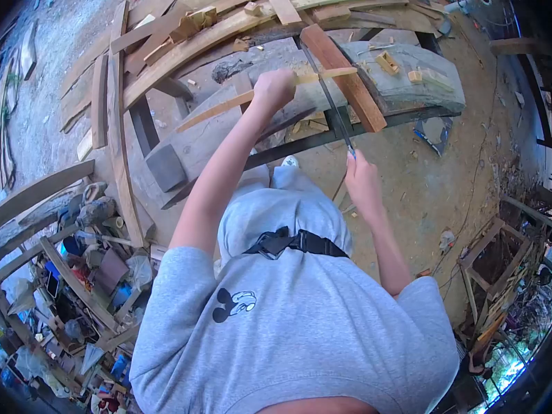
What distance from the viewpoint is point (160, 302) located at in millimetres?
176

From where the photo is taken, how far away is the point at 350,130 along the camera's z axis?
53.3 centimetres

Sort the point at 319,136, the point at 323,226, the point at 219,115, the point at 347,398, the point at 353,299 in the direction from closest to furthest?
the point at 347,398 → the point at 353,299 → the point at 323,226 → the point at 219,115 → the point at 319,136

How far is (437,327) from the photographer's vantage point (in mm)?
166

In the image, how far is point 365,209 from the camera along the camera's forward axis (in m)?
0.327

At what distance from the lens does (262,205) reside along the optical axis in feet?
1.370

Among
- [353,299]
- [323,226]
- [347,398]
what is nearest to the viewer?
[347,398]

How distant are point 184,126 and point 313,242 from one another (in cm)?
31.4

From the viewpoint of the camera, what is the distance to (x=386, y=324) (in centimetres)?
17.9

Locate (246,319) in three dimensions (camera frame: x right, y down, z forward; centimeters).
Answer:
(-2.9, 10.9, 18.3)

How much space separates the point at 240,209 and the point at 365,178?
0.835 ft

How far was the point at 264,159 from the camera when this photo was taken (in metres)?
0.559

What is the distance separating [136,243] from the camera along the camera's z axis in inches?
20.63

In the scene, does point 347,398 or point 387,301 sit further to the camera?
point 387,301

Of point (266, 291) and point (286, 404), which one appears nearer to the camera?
point (286, 404)

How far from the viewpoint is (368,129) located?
0.439 m

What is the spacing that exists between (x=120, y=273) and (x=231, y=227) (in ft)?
4.082

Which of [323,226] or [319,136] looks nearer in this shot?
[323,226]

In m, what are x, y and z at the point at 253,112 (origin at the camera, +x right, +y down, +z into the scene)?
(-0.035, -0.149, 0.312)

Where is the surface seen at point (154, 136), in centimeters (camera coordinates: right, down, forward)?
(-37.2, -22.1, 54.9)

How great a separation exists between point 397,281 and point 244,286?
282 mm

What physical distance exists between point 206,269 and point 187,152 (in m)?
0.333

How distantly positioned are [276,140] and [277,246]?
0.939m
